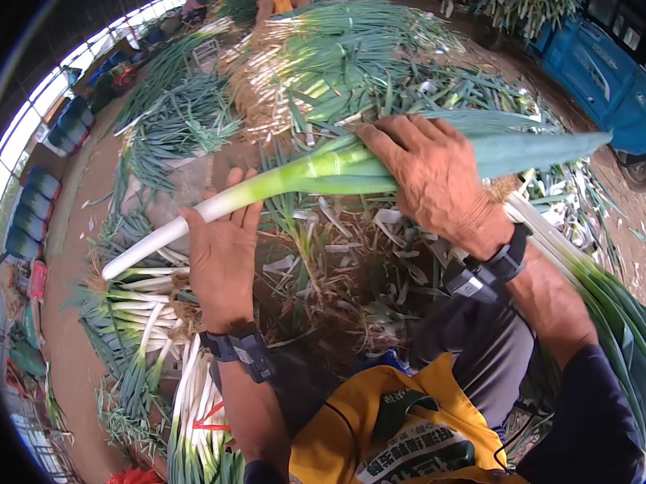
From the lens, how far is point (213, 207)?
0.25 meters

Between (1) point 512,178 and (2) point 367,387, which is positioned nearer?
(2) point 367,387

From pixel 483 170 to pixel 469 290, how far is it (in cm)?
13.7

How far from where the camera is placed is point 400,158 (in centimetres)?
19.8

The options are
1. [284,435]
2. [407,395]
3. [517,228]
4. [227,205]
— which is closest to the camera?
[517,228]

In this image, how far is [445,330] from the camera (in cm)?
55.4

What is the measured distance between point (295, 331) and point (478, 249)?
714 mm

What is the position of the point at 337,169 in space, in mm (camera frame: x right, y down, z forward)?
(14, -72, 241)

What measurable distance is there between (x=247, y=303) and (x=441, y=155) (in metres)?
0.25

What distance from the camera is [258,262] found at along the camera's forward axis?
948 mm

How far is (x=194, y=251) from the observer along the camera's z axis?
241 millimetres

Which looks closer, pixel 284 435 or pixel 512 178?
pixel 284 435

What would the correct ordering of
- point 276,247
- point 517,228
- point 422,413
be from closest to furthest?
point 517,228 < point 422,413 < point 276,247

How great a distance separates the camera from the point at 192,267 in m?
0.24

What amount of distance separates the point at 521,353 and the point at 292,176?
456mm

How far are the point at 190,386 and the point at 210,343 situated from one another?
0.47 m

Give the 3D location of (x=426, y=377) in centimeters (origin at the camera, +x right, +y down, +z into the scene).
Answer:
(21.6, 29.5, 44.6)

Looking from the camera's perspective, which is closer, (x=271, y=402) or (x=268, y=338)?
(x=271, y=402)

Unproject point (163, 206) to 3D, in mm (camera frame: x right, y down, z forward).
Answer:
(-902, -199, 1181)

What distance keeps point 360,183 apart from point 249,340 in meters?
0.19

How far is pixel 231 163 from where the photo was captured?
1.16m

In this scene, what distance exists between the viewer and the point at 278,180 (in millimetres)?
244

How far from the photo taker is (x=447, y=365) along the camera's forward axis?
414mm
